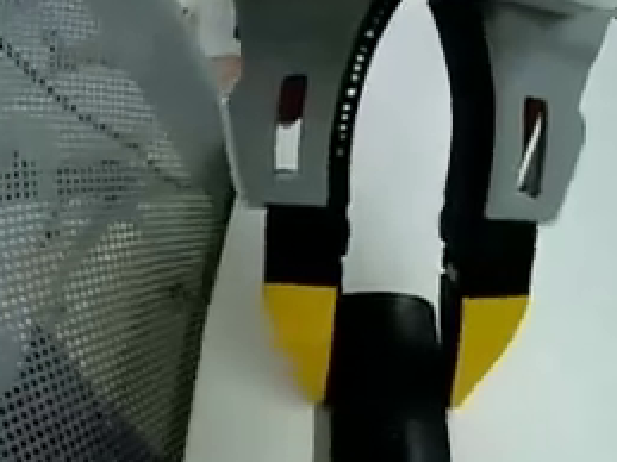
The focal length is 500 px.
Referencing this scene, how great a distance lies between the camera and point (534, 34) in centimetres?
11.8

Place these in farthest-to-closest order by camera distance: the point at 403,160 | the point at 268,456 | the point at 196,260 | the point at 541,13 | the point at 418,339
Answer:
the point at 403,160
the point at 196,260
the point at 418,339
the point at 268,456
the point at 541,13

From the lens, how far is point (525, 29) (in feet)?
0.387

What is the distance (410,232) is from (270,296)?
0.104 metres

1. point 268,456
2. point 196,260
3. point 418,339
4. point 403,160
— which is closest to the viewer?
point 268,456

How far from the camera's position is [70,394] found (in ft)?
0.519

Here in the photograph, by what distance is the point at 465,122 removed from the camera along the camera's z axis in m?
0.142

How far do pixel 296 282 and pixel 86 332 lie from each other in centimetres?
8.6

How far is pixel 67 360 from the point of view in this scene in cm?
16.3

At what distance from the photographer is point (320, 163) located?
5.41 inches

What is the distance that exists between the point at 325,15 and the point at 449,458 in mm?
140

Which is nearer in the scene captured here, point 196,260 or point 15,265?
point 15,265

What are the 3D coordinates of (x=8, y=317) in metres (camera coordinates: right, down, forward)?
(-0.102, 0.021, 0.147)

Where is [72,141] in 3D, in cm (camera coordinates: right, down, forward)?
(-9.8, -4.3, 19.3)

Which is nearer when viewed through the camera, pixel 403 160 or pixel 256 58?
pixel 256 58

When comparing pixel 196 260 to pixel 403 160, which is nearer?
pixel 196 260

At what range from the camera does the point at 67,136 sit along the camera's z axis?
191 millimetres

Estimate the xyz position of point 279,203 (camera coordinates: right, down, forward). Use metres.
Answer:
(-0.008, -0.008, 0.143)

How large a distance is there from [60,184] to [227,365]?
0.326ft

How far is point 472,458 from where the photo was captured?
0.152 meters

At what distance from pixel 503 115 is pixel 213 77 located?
20.0 centimetres

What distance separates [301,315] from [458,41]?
9.5cm

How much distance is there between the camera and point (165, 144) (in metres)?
0.244
